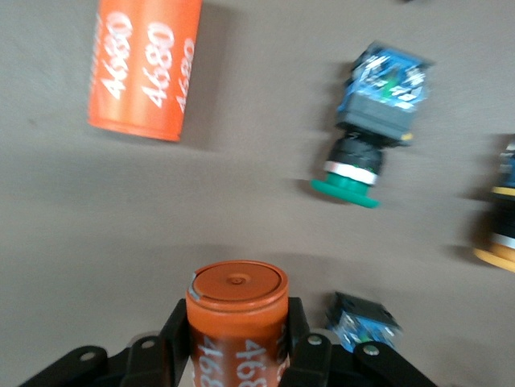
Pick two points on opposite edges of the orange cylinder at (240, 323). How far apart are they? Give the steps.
Physical span ≈ 4.0 cm
Edges: (189, 323), (286, 323)
Span in the image = 286 - 189 = 97 px
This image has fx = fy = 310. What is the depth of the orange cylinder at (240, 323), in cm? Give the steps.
Distance = focal length * physical span / span in the image = 310 * 4.0 / 97 = 12.8 cm
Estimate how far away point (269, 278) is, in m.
0.142
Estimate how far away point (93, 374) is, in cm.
10.2
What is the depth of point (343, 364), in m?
0.108
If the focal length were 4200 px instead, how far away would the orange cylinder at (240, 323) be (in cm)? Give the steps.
Distance = focal length * physical span / span in the image = 4200 * 4.0 / 97 = 173.2 cm
